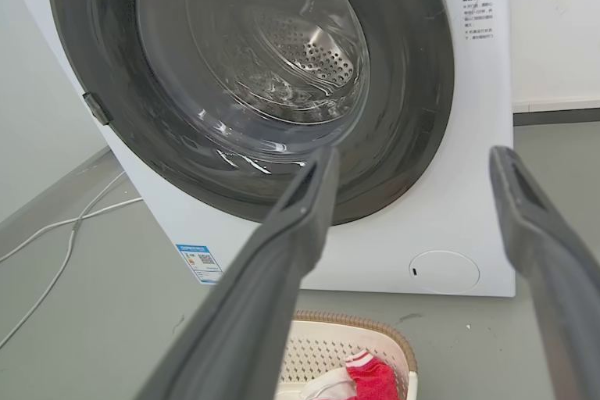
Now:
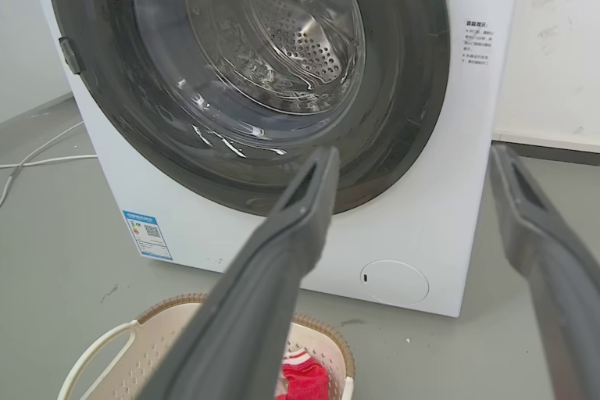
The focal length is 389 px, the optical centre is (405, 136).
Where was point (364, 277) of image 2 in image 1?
[413, 271]
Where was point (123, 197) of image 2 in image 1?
[173, 232]
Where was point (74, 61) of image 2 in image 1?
[101, 113]
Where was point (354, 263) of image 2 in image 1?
[401, 259]
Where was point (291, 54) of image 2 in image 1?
[304, 66]
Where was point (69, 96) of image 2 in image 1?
[107, 148]
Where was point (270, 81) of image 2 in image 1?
[291, 97]
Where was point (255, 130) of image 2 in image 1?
[277, 147]
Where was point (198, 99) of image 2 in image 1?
[220, 126]
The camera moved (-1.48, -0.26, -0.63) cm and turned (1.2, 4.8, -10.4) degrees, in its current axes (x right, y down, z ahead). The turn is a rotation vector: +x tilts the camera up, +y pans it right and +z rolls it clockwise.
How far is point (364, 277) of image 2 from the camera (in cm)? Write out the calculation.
Match in image 1: (413, 271)
Lens distortion: small
Without the rotation = (413, 271) rotated by (-1.2, -4.8, 10.4) degrees = (355, 277)
Parallax in x = 355 - 364 = -9 px, too small to triangulate
Estimated depth ≈ 63.9 cm
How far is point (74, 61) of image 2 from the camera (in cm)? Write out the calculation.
Match in image 1: (101, 113)
Lens distortion: too large to triangulate
Estimated depth ≈ 48.3 cm
